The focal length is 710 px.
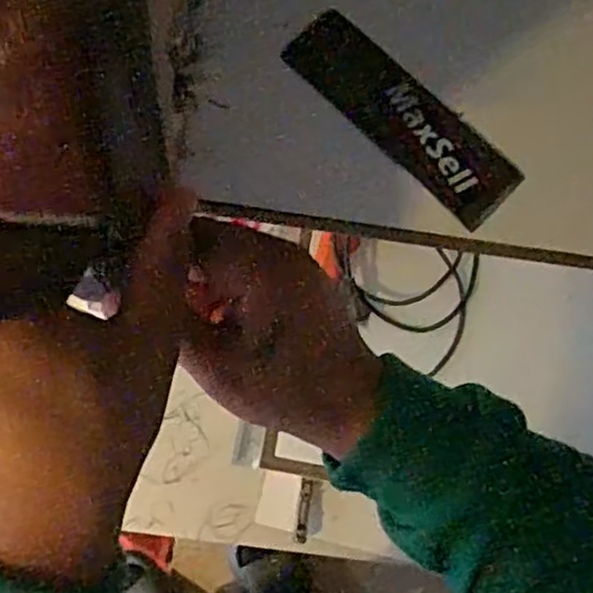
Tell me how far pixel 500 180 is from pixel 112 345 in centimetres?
21.7

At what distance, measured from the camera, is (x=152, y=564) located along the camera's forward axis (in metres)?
1.159

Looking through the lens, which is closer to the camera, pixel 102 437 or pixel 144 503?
pixel 102 437

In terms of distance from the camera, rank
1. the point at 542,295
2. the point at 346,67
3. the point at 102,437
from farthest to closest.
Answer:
the point at 542,295
the point at 346,67
the point at 102,437

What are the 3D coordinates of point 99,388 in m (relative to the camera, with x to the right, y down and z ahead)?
(-0.067, 0.031, 0.239)

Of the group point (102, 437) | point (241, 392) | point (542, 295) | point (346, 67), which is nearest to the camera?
point (102, 437)

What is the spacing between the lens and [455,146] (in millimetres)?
358

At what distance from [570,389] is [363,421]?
1.831ft

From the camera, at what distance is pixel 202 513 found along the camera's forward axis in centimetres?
89.6

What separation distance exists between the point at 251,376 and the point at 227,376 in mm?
11

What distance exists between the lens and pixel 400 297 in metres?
0.919

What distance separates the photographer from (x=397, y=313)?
0.951 meters

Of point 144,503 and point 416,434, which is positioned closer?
point 416,434

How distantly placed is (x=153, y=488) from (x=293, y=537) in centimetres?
18.1

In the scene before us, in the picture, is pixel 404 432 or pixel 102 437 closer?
pixel 102 437

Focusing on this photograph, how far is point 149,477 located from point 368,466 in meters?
0.585

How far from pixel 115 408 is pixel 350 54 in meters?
0.224

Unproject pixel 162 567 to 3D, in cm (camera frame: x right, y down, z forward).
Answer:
(-22.0, 44.5, 116.7)

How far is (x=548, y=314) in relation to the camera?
821mm

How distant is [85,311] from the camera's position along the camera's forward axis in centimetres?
23.9

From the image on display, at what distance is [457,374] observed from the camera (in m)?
0.937

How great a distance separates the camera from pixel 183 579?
3.840 ft

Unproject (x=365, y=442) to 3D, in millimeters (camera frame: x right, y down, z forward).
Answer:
(33, 70, 345)
